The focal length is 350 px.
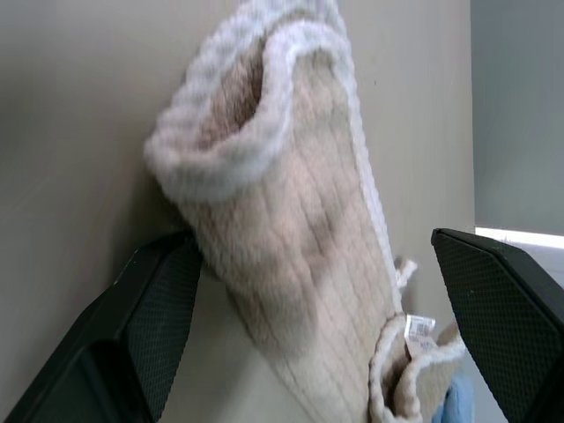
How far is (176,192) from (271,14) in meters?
0.057

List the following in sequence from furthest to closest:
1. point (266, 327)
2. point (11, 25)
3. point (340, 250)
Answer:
point (340, 250) > point (266, 327) > point (11, 25)

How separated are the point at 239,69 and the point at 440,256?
7.6 cm

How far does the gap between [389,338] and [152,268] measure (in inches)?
5.89

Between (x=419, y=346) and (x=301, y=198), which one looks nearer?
(x=301, y=198)

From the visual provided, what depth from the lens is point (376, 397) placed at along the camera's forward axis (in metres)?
0.164

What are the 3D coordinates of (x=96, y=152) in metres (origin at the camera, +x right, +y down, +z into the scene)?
(-0.040, -0.013, 0.074)

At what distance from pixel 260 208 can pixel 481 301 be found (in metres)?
0.055

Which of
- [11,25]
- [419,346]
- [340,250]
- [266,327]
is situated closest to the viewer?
[11,25]

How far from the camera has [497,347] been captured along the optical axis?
0.073m

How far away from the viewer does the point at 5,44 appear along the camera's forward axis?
62 mm

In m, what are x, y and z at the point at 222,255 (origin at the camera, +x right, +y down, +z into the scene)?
(-0.014, 0.010, 0.079)

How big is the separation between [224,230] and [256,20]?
0.057 meters

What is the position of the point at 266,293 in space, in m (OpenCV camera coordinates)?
(-0.004, 0.020, 0.086)

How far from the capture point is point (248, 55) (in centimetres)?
8.7

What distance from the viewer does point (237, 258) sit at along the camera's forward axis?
7.9 cm

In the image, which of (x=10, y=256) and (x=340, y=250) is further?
(x=340, y=250)

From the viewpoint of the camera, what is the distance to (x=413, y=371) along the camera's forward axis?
0.597ft

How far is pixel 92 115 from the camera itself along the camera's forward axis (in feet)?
0.239

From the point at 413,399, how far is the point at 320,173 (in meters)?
0.133

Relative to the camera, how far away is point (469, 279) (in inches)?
3.30

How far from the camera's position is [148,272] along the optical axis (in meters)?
0.066
